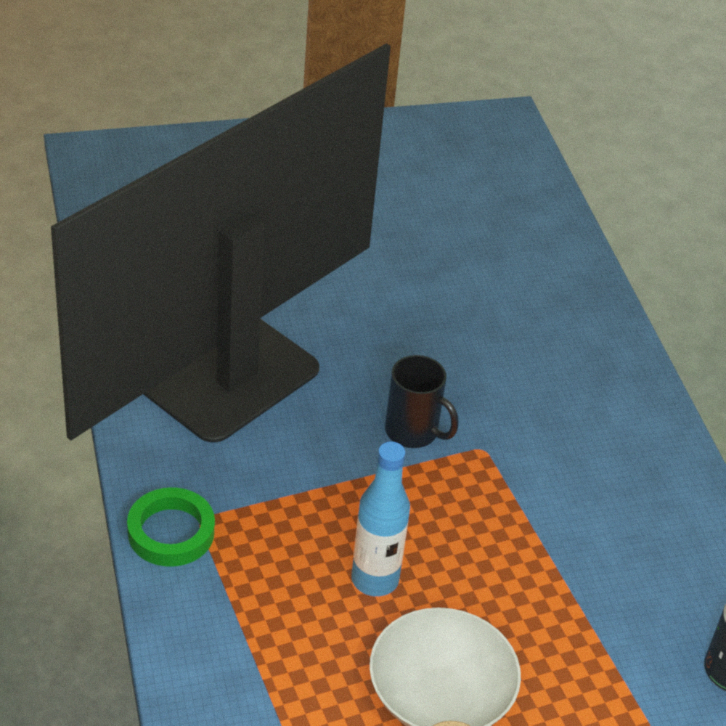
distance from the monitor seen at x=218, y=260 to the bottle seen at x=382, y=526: 0.42m
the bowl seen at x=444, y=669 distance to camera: 1.89m
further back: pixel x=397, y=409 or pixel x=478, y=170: Pixel x=478, y=170
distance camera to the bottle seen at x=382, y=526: 1.87m
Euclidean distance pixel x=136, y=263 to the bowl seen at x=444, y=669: 0.61m
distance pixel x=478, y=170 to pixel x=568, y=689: 1.00m
